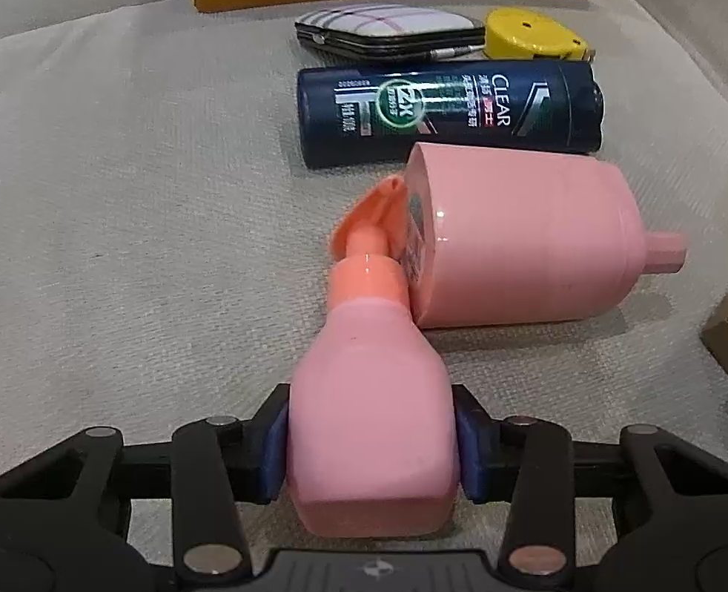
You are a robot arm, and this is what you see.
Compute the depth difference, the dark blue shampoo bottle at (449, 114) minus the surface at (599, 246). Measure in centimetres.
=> 5.4
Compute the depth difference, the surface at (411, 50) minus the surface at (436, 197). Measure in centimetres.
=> 4.9
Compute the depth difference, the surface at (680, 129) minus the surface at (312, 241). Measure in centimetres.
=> 5.9
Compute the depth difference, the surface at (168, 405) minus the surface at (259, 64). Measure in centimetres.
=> -9.8
